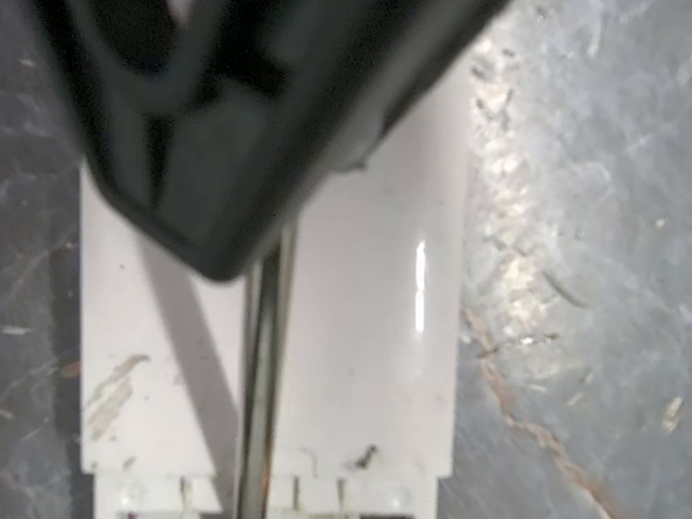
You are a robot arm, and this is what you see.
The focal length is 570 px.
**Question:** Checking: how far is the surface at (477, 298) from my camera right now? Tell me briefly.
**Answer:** 4.1 in, roughly.

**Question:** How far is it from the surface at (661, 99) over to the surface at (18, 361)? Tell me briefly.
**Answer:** About 4.6 in.

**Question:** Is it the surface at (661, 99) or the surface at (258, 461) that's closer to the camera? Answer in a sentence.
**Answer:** That's the surface at (258, 461).

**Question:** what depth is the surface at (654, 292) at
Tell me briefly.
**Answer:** 4.3 in.

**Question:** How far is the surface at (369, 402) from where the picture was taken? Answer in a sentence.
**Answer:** The camera is 3.2 in from the surface at (369, 402).

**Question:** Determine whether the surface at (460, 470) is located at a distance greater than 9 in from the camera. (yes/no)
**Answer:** no

